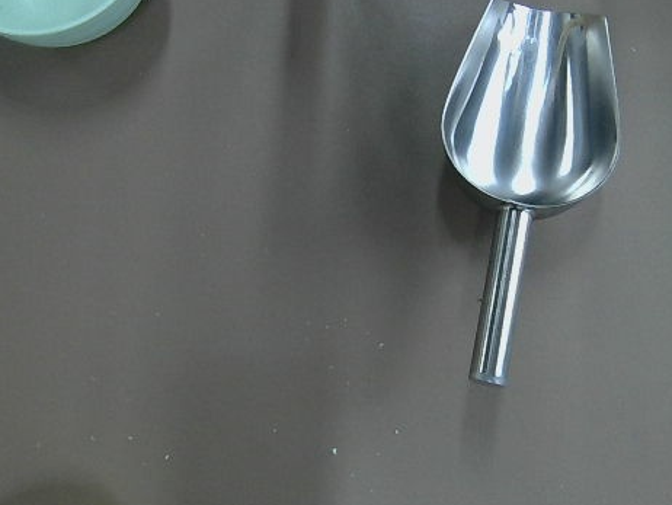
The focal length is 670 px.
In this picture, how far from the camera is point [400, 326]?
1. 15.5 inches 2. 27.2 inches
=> 1. 15.5 inches
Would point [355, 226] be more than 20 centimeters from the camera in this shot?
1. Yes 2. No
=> 1. Yes
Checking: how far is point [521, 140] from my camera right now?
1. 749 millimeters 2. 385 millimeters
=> 2. 385 millimeters
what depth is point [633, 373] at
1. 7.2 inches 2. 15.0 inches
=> 2. 15.0 inches
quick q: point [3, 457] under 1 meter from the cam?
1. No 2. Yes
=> 2. Yes
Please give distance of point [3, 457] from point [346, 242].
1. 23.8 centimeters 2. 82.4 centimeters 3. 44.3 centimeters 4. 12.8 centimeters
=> 1. 23.8 centimeters
